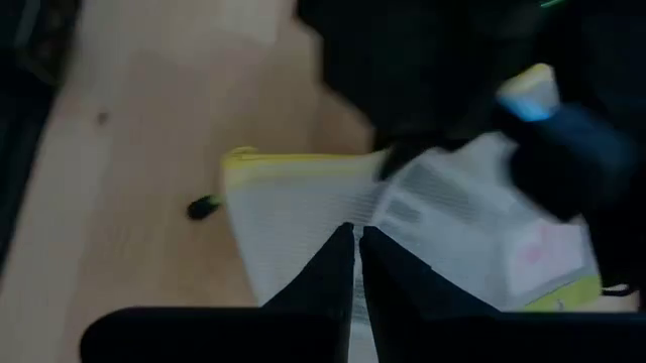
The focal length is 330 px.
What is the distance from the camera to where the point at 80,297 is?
0.567 feet

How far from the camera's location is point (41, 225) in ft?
0.553

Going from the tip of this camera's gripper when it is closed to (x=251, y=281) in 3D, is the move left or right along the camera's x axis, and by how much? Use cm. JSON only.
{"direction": "left", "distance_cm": 6.0}

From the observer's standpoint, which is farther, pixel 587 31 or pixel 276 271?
pixel 587 31

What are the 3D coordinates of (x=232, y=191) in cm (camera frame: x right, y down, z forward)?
(-6.2, 0.5, 21.8)

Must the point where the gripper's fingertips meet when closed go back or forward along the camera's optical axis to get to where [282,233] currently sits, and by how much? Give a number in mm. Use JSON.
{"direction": "forward", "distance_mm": 121}

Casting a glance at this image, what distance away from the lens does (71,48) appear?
0.624 ft

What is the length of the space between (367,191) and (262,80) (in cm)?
11.3

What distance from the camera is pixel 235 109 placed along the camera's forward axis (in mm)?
231

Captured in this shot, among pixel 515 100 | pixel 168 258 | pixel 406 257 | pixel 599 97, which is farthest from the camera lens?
pixel 599 97

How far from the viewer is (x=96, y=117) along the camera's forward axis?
19.1cm

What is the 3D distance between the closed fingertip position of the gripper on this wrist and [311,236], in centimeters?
13.2

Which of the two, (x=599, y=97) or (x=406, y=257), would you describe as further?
(x=599, y=97)

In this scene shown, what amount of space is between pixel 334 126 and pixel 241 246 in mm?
119

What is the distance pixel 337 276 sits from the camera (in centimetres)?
6.8

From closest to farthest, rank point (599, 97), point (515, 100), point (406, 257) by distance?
point (406, 257)
point (515, 100)
point (599, 97)

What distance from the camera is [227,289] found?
0.209 metres

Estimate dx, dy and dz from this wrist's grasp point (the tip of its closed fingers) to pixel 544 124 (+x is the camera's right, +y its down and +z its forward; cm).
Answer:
(7.8, -4.2, 2.2)

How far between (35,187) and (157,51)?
10.6 centimetres

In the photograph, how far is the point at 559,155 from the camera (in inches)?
5.07

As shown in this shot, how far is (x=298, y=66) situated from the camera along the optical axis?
0.256m

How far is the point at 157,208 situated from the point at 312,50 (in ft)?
0.540

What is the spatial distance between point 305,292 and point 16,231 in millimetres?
184

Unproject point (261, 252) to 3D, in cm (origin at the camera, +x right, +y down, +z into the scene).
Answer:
(-4.4, 4.7, 22.3)

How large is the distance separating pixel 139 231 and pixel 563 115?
22.0 centimetres

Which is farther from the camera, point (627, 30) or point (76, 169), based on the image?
point (627, 30)

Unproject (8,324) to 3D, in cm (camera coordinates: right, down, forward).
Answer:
(-15.5, 6.9, 15.9)
